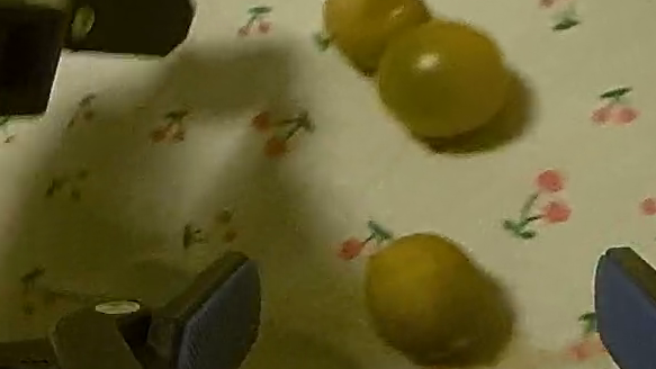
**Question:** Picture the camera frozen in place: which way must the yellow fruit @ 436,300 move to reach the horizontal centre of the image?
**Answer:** left

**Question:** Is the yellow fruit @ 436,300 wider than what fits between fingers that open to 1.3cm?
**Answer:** yep

